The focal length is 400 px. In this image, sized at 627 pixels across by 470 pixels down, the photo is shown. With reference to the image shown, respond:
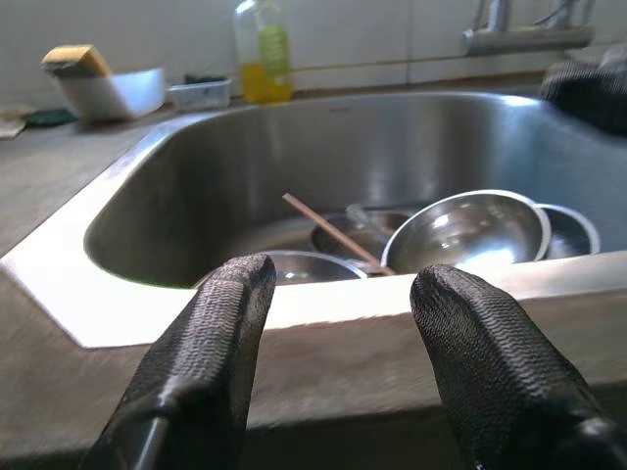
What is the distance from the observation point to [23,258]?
198mm

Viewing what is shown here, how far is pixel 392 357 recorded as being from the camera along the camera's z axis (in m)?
0.12

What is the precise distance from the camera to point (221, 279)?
0.08 meters

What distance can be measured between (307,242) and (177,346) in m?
0.50

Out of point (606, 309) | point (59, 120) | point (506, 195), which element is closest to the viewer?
point (606, 309)

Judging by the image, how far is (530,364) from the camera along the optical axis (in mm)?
61

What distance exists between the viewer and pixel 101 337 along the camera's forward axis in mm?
139

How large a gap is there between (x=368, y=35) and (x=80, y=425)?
609 millimetres

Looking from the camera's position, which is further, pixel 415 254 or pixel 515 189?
pixel 515 189

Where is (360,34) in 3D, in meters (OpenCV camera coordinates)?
(0.065, -0.297, 0.586)

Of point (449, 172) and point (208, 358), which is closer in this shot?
point (208, 358)

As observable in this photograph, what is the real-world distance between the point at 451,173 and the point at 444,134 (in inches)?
2.20

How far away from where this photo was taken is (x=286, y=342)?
0.13m

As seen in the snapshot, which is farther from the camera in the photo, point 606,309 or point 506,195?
point 506,195

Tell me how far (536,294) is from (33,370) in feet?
0.57

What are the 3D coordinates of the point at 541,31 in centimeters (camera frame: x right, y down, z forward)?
(28.3, -25.6, 49.7)

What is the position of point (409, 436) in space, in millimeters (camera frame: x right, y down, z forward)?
(26, 55, 110)

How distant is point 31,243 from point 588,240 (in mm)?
408

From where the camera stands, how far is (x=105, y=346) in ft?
0.44

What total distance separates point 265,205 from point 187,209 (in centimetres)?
15.5

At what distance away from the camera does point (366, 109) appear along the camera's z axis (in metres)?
0.57

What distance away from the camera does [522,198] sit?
37.0 cm

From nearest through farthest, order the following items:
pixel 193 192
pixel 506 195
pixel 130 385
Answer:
pixel 130 385 → pixel 506 195 → pixel 193 192
